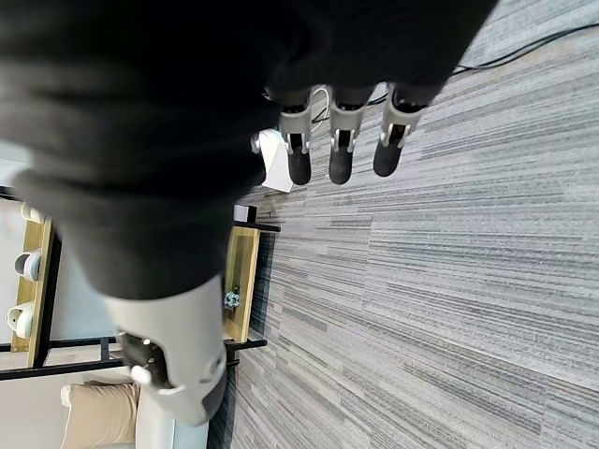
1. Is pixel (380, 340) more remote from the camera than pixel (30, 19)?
yes
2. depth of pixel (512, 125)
591 millimetres
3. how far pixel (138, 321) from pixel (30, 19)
53 millimetres
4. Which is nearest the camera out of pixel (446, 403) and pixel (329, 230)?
pixel (446, 403)
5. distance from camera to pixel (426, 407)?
681 millimetres
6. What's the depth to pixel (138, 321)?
63 millimetres
